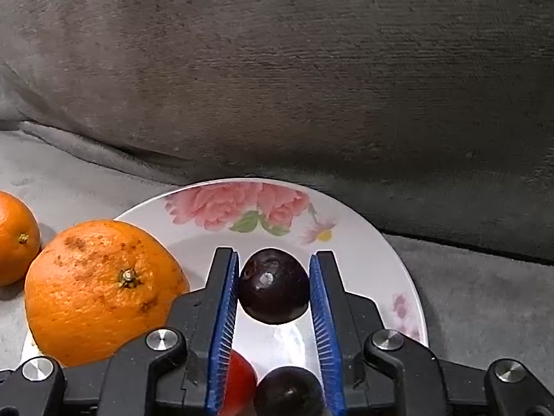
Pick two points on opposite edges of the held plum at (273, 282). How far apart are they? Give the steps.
True size ~ 2.3 cm
Edges: (273, 248), (273, 325)
Size in pixels = 325 - 248 = 77 px
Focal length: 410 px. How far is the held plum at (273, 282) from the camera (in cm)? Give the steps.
Distance from the camera = focal length * true size / size in pixels = 410 * 2.3 / 77 = 12.2 cm
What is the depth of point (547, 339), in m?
0.13
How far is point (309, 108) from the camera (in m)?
0.16
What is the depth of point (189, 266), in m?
0.20
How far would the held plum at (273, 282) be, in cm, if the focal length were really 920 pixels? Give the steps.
Distance from the camera = focal length * true size / size in pixels = 920 * 2.3 / 77 = 27.5 cm
